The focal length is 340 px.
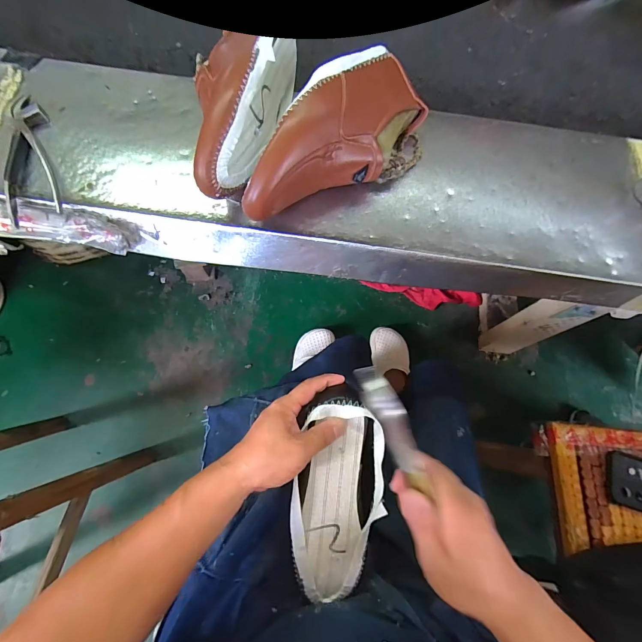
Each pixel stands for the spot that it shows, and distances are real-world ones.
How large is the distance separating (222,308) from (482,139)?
86.7cm

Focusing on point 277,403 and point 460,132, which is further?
point 460,132

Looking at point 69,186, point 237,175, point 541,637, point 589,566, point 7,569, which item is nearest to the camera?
point 541,637

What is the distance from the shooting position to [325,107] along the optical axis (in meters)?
0.328

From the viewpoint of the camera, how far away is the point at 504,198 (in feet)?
1.347

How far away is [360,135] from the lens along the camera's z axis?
352mm

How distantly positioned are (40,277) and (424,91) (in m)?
1.226

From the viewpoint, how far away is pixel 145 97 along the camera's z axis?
44.8cm

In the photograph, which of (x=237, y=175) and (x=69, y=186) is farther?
(x=69, y=186)

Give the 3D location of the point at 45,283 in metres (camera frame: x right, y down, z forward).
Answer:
(-0.890, -0.122, 1.088)

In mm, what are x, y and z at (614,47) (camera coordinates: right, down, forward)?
(504, -470, 579)

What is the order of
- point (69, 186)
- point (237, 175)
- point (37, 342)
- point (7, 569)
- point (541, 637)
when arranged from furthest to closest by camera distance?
point (37, 342)
point (7, 569)
point (69, 186)
point (237, 175)
point (541, 637)

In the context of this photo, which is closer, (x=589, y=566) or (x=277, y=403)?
(x=277, y=403)

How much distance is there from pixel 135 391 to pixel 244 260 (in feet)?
2.636

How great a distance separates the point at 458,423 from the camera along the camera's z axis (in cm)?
50.7

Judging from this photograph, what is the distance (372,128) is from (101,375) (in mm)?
1045

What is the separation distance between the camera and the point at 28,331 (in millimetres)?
1029

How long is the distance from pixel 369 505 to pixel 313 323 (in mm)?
766

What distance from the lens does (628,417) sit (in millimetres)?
1068

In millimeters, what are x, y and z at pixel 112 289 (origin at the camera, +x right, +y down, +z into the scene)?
(-680, -103, 1097)

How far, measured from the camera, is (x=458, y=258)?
0.377 meters

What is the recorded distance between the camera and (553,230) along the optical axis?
0.397 m

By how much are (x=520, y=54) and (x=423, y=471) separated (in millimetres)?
666
